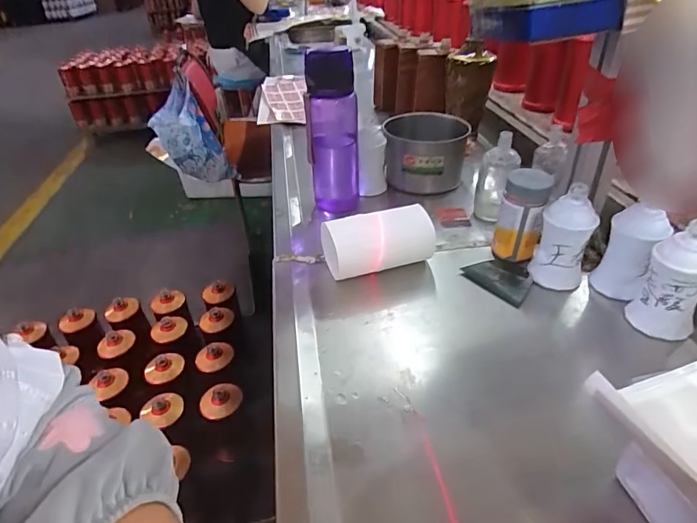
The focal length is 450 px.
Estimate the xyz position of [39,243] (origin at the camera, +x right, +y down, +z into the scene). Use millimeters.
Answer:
(-1326, -78, 1913)

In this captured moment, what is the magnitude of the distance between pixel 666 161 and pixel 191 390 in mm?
952

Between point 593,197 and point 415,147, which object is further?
point 415,147

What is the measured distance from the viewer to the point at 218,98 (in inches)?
62.96

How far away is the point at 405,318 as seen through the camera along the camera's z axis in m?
0.498

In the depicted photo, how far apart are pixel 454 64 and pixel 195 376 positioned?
84.8cm

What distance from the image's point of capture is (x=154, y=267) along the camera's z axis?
178.9cm

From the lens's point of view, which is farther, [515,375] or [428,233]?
[428,233]

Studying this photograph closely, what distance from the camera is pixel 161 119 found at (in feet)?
3.952

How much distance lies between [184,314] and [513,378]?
3.069ft

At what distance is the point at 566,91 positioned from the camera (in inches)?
35.99

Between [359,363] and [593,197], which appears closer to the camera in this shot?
[359,363]

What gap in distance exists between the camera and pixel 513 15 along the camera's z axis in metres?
0.410

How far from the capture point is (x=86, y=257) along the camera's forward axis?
6.088 ft

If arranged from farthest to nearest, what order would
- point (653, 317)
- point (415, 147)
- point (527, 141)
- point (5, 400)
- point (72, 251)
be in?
point (72, 251) > point (527, 141) > point (415, 147) > point (653, 317) > point (5, 400)

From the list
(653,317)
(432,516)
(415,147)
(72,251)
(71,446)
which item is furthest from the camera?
(72,251)

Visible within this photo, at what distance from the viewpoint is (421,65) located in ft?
3.021

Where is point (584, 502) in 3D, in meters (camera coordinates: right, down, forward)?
(0.183, 0.186, 0.352)

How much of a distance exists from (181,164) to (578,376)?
115.5 centimetres

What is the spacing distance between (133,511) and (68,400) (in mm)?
96

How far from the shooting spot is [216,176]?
1365mm

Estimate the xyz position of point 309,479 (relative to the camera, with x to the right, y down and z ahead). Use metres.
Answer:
(-0.030, 0.170, 0.350)

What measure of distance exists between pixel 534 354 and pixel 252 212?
167.9 cm
